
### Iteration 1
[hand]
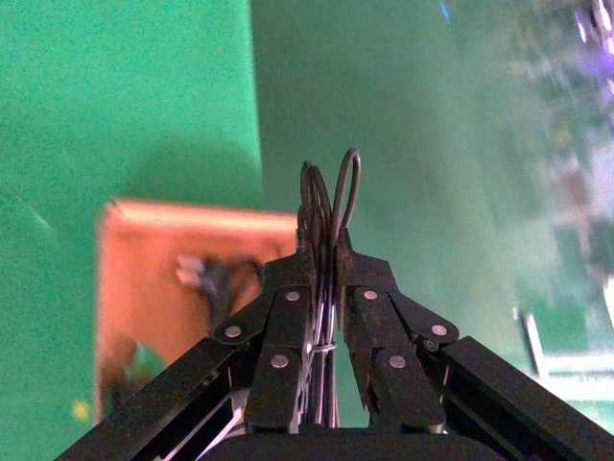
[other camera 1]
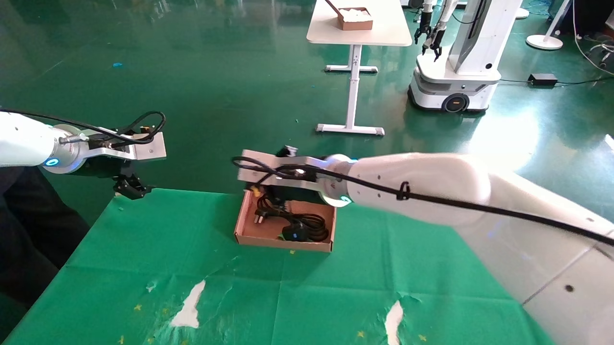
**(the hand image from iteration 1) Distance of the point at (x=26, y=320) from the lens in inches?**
11.0 inches or so.


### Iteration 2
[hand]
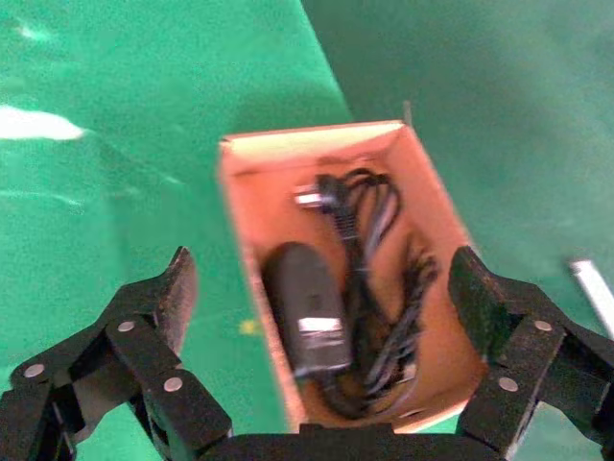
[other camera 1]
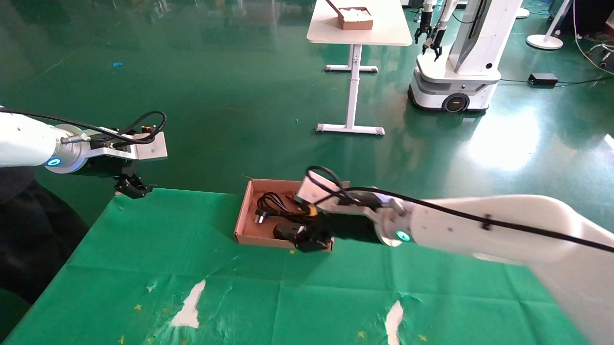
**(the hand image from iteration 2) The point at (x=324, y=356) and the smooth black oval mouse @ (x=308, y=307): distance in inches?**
I get 1.5 inches.

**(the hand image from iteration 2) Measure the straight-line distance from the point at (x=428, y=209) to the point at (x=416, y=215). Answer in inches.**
Estimated: 0.6 inches.

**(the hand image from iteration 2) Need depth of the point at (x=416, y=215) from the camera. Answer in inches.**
Around 15.3 inches.

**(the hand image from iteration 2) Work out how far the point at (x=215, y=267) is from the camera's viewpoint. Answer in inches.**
The camera is 13.1 inches from the point at (x=215, y=267).

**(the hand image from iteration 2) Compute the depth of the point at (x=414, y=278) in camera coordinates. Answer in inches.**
Its depth is about 14.3 inches.

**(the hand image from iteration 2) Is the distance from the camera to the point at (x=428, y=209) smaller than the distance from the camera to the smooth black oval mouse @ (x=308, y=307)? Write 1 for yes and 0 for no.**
0

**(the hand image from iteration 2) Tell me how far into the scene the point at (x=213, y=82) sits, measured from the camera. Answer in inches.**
About 16.6 inches from the camera.

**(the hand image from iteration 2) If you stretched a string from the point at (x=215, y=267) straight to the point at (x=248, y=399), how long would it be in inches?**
They're about 4.1 inches apart.

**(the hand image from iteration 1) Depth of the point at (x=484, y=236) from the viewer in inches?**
I'd say 82.3 inches.

